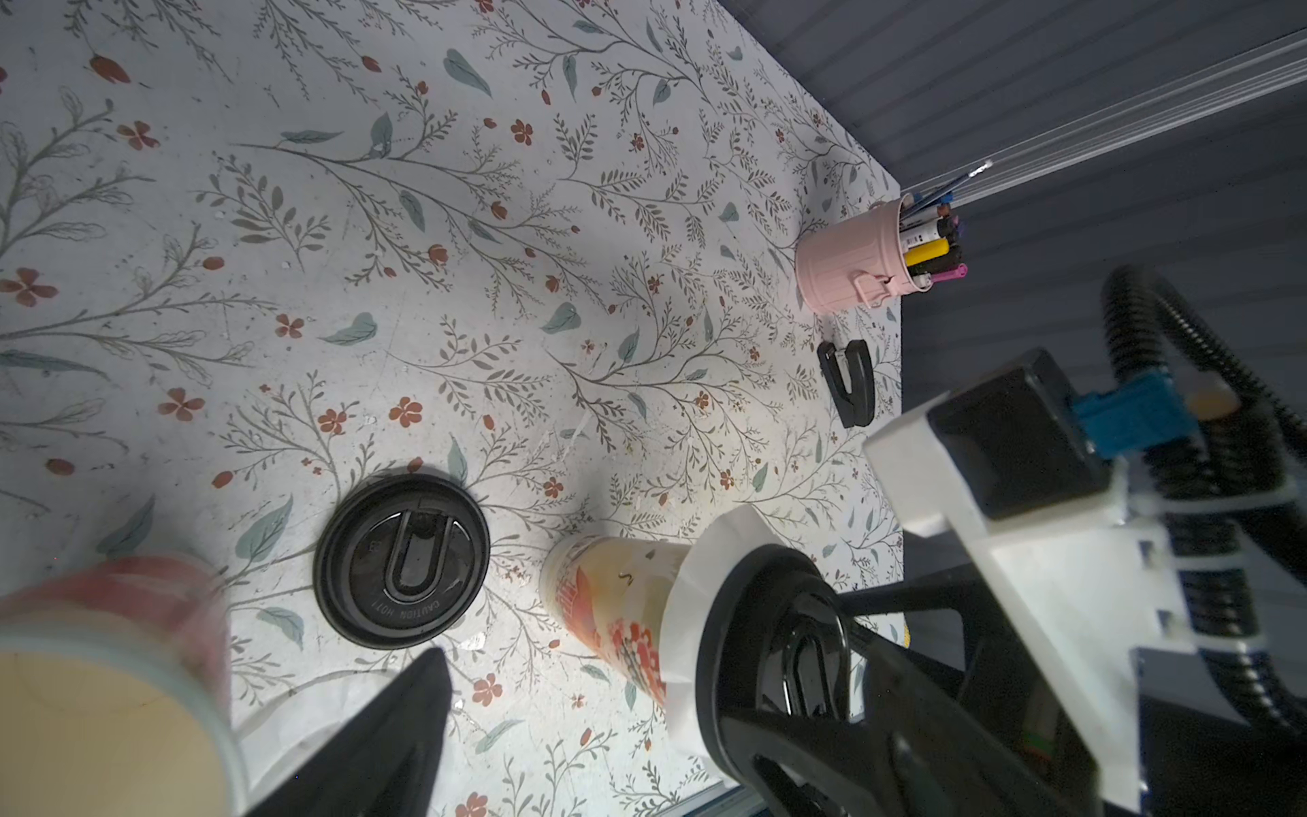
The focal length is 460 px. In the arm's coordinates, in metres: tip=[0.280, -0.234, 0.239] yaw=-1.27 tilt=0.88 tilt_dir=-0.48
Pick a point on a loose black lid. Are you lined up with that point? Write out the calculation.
Loose black lid: pixel (401, 559)
Spot straight below the gripper: (410, 544)
Offset right in the image: about -0.003 m
Offset up in the image: about -0.007 m
Image right, in the arm's axes = (cos(yaw), sin(yaw)) = (cos(-1.27), sin(-1.27)) = (0.296, -0.955)
Image up, in the arm's axes = (-sin(yaw), cos(yaw)) = (0.955, 0.296)
Move = offset right * image right + offset up * image up = -0.003 * (0.296, -0.955) + (-0.007) * (0.955, 0.296) = (-0.008, 0.001) m
Target = tip + move = (0.280, -0.234) + (-0.008, 0.001) = (0.272, -0.233) m
Length of the move = sqrt((-0.008)^2 + 0.001^2) = 0.008 m
Lined up (within 0.02 m)? 0.008 < 0.02, so yes
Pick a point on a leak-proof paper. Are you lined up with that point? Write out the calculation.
Leak-proof paper: pixel (689, 621)
Spot straight below the gripper: (410, 544)
Offset right in the image: about 0.063 m
Offset up in the image: about -0.016 m
Image right, in the arm's axes = (cos(yaw), sin(yaw)) = (cos(-1.27), sin(-1.27)) = (0.296, -0.955)
Image up, in the arm's axes = (-sin(yaw), cos(yaw)) = (0.955, 0.296)
Move = offset right * image right + offset up * image up = 0.063 * (0.296, -0.955) + (-0.016) * (0.955, 0.296) = (0.003, -0.065) m
Target = tip + move = (0.280, -0.234) + (0.003, -0.065) = (0.283, -0.299) m
Length of the move = sqrt(0.003^2 + (-0.065)^2) = 0.065 m
Lined up (within 0.02 m)? 0.065 >= 0.02, so no
